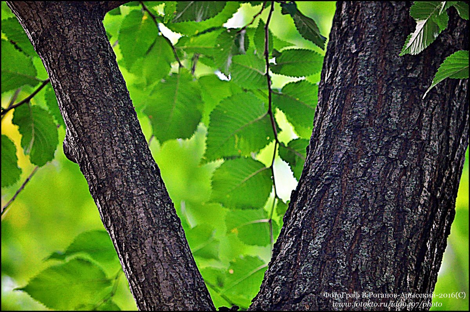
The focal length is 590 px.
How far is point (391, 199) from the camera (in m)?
0.73
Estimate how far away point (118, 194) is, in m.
0.70
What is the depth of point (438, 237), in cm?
74.7
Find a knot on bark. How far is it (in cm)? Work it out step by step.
Pixel: (70, 147)
Opposite edges: (65, 129), (73, 162)
Apparent span = √((73 - 65)² + (162 - 129)²) = 34 px
Physical span ≈ 4.3 cm
Distance = focal length × physical span / apparent span = 590 × 4.3 / 34 = 74.6 cm
